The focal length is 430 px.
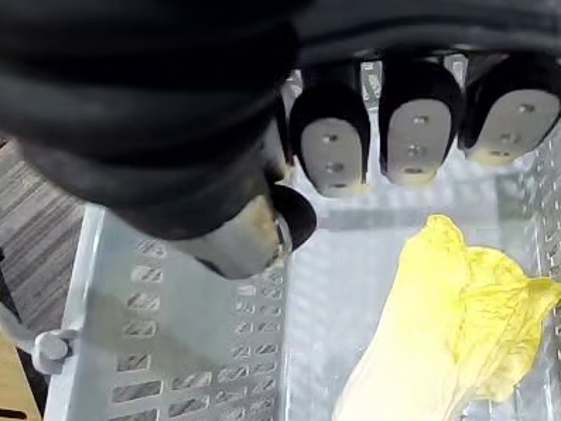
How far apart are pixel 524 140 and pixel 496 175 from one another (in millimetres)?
255

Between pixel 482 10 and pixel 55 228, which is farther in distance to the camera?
pixel 55 228

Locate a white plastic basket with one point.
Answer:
(150, 368)

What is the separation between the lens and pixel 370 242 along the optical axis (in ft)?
1.131

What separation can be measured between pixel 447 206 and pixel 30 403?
0.748m

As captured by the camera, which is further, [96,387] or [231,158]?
[96,387]

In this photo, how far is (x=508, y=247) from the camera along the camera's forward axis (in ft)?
1.006

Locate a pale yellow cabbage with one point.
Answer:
[434, 359]

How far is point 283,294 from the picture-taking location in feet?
1.116

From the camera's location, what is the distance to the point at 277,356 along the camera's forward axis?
12.80 inches

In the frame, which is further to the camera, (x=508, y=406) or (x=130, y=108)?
(x=508, y=406)

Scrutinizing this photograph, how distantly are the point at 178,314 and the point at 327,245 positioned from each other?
15.3 cm

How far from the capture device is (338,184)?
4.16 inches

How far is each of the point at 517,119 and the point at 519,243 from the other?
260 millimetres

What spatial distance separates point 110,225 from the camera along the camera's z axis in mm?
203

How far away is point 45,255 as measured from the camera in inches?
34.45

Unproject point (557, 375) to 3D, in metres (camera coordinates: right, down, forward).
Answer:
(0.181, 0.108, 0.262)

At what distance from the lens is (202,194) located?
2.62 inches

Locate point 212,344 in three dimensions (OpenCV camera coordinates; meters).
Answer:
(-0.039, 0.079, 0.261)
